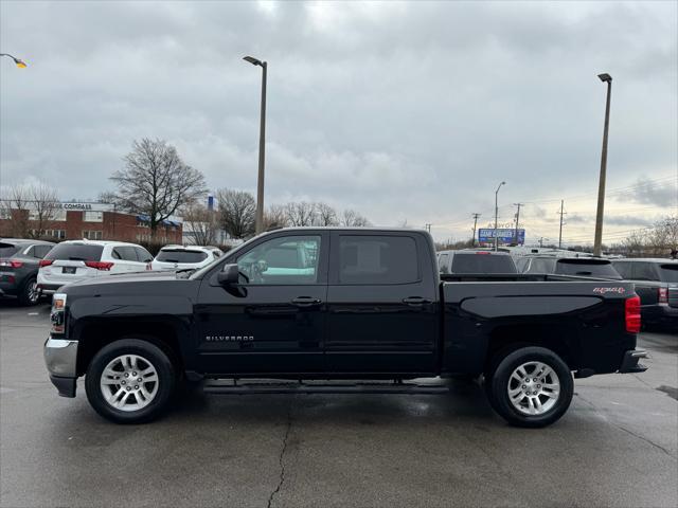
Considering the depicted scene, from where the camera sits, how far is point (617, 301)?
476cm

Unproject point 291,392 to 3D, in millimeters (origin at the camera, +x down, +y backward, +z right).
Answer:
(1329, -4621, -453)

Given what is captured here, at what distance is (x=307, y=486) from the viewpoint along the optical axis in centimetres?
348

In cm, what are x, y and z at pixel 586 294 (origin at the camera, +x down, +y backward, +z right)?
(40, -475, 244)

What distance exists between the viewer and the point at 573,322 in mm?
4734

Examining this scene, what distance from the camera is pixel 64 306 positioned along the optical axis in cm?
457

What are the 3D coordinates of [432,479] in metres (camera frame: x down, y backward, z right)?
(1.70, -3.61, 0.70)

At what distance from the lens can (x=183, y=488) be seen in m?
3.42

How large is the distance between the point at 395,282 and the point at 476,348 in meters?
1.01

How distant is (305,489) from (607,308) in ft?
11.1

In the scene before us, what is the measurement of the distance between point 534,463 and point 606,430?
4.32ft

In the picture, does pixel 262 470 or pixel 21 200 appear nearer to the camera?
pixel 262 470

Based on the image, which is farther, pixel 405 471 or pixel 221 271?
pixel 221 271

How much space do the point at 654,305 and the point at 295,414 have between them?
9181 millimetres

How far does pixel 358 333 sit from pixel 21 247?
11917mm

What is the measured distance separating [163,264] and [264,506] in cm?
1088

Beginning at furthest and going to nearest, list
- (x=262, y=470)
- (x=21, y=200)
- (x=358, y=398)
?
(x=21, y=200), (x=358, y=398), (x=262, y=470)

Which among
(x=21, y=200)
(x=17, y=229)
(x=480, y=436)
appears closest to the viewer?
(x=480, y=436)

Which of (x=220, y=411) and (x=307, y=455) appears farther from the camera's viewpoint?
(x=220, y=411)

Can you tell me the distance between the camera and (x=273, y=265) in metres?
4.72

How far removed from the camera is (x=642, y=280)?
10805 millimetres

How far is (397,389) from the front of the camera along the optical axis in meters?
4.64

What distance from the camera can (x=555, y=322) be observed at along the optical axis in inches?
186
